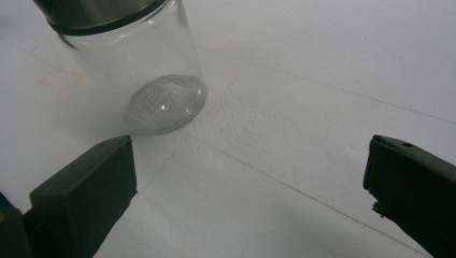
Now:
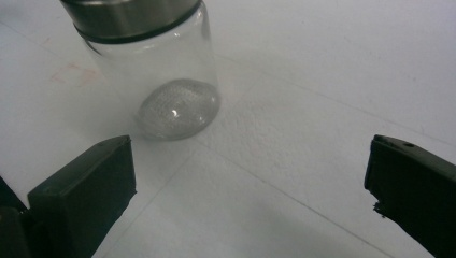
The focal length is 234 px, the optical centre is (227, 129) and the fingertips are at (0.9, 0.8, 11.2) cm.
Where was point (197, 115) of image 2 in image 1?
[183, 108]
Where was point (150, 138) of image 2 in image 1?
[137, 133]
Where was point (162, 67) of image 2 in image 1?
[141, 59]
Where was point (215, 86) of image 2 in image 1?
[200, 78]
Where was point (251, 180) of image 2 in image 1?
[238, 167]
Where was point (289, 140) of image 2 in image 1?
[276, 125]
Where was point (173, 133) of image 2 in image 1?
[160, 127]
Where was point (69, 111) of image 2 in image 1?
[58, 114]
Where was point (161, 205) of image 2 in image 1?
[150, 198]
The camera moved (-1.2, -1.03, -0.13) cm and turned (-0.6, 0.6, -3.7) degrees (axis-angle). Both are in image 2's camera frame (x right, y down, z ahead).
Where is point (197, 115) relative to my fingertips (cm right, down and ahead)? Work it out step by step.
Same point in image 1: (183, 108)
Lens distortion: small
Without the rotation = (183, 108) rotated by (0.6, -0.6, 3.7) degrees = (182, 103)
Shift in x = 182 - 197 = -15 px
Pixels from centre = 182 - 227 = -45 px
Depth = (focal length * move right - pixels from centre * move ahead) / shift = (234 * (-1.2) - (-45) * (-0.13)) / (-15) = (-280.8 - 5.85) / (-15) = -286.65 / (-15) = 19.1 cm
Right of the camera = (x - centre x) * depth / focal length = (197 - 227) * 19.1 / 234 = -2.4 cm
Down from the camera = (y - centre y) * depth / focal length = (115 - 129) * 19.1 / 234 = -1.1 cm
From the fingertips = (right, down, depth) - fingertips = (-2.4, -1.1, 19.1) - (0.9, 0.8, 11.2) = (-3.3, -1.9, 7.9) cm
Between the fingers? no
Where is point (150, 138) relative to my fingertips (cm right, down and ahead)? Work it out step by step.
Same point in image 1: (137, 133)
Lens distortion: small
Without the rotation = (137, 133) rotated by (0.6, -0.6, 3.7) degrees = (134, 125)
Shift in x = 134 - 150 = -16 px
Pixels from centre = 134 - 227 = -93 px
Depth = (focal length * move right - pixels from centre * move ahead) / shift = (234 * (-1.2) - (-93) * (-0.13)) / (-16) = (-280.8 - 12.09) / (-16) = -292.89 / (-16) = 18.3 cm
Right of the camera = (x - centre x) * depth / focal length = (150 - 227) * 18.3 / 234 = -6.0 cm
Down from the camera = (y - centre y) * depth / focal length = (138 - 129) * 18.3 / 234 = 0.7 cm
From the fingertips = (right, down, depth) - fingertips = (-6.0, 0.7, 18.3) - (0.9, 0.8, 11.2) = (-6.9, -0.1, 7.1) cm
Between the fingers? no
